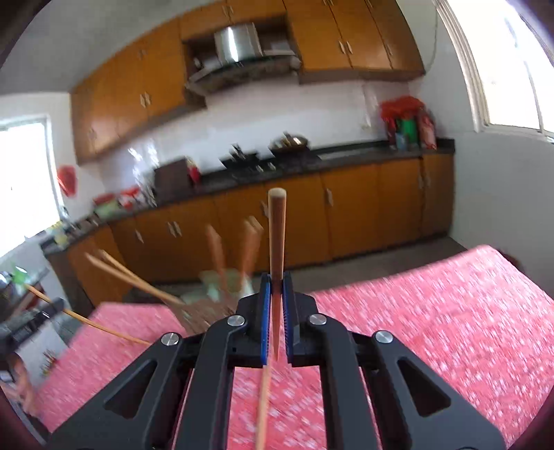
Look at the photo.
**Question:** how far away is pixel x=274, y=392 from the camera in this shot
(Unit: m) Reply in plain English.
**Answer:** The depth is 0.25 metres.

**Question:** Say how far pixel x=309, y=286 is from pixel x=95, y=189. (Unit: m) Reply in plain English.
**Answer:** They're about 2.60 metres apart.

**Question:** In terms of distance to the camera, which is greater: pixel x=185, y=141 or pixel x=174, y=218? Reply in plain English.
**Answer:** The more distant is pixel x=185, y=141.

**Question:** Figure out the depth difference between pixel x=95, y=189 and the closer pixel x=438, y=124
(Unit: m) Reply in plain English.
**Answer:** Around 0.57 metres, I think.

